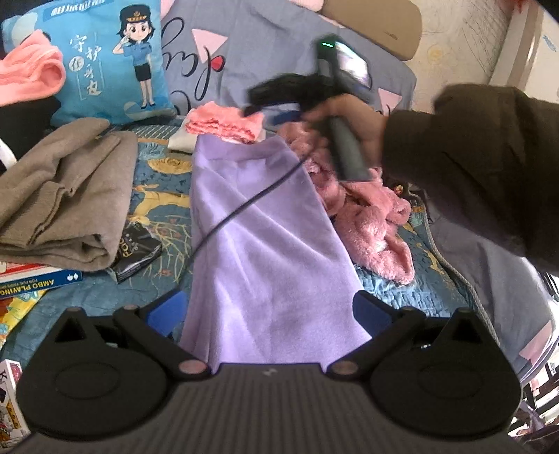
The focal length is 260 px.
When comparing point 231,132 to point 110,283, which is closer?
point 110,283

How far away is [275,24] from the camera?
0.567 metres

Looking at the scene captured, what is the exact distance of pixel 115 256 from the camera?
224mm

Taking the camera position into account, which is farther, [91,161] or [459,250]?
[459,250]

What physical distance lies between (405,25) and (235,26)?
59.8cm

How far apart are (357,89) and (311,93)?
0.057 m

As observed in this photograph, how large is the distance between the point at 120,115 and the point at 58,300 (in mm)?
457

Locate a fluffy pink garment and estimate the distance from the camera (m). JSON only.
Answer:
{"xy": [370, 224], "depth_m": 0.415}

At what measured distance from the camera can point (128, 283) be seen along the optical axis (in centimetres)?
23.9

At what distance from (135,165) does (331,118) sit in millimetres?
317

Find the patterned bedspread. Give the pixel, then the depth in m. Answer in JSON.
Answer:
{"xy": [157, 196], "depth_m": 0.358}

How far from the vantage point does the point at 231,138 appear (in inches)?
19.91

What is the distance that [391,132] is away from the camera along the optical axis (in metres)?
0.251

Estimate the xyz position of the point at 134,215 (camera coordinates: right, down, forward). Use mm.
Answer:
(-181, -18, 313)

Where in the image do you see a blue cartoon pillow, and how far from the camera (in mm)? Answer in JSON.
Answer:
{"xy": [112, 63], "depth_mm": 397}

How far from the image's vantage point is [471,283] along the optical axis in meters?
0.481

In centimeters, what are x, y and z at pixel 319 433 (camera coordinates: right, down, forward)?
(1.0, 4.1, 3.9)

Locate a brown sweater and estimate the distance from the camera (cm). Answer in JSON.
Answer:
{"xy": [66, 196], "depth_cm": 24.1}

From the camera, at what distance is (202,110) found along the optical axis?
1.657 ft

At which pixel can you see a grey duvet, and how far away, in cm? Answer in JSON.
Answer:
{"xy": [273, 56], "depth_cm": 61.4}

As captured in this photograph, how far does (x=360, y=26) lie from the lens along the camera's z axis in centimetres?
61.8

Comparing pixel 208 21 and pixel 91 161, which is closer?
pixel 91 161

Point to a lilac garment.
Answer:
(266,244)
